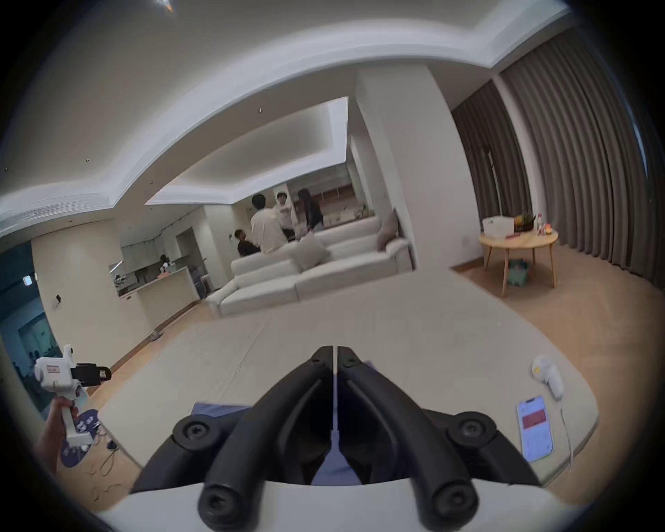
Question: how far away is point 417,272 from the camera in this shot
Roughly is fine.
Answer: 1.1 metres

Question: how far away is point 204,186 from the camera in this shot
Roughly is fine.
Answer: 4.0 metres

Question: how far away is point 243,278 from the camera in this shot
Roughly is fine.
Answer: 2.8 metres

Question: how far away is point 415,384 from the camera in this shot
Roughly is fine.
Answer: 0.4 metres

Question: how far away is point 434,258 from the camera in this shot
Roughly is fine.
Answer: 1.8 metres

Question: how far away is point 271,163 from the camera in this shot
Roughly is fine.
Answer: 4.4 metres

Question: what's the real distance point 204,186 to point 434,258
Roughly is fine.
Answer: 5.1 metres

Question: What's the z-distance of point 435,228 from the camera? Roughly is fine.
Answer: 1.8 metres

